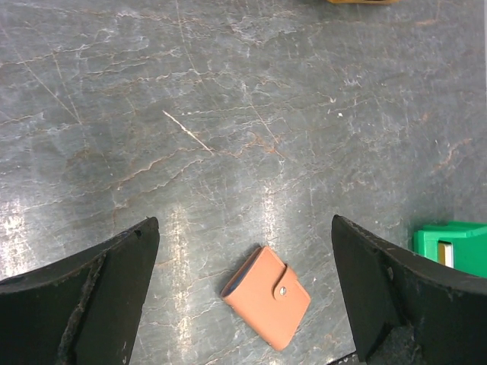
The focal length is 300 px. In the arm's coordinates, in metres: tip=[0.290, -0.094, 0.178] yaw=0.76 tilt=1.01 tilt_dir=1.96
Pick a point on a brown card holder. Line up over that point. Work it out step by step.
Brown card holder: at (264, 292)
Going straight down, the gripper lands at: (159, 209)
Gap right in the image ≈ 0.115 m
Gap up in the image ≈ -0.095 m
Image right, in the arm's axes = (cos(yaw), sin(yaw)) = (cos(0.76), sin(0.76)) = (0.725, 0.689)
Image up, in the arm's axes = (-sin(yaw), cos(yaw)) = (-0.689, 0.725)
Move = gap right × image right + gap up × image up = 0.115 × (0.725, 0.689) + (-0.095) × (-0.689, 0.725) = (0.149, 0.010) m
New position = tip + move = (0.290, -0.094) + (0.149, 0.010) = (0.439, -0.084) m
Length of the move = √(0.149² + 0.010²) = 0.149 m
Already lined up (within 0.02 m)? 0.149 ≥ 0.02, so no
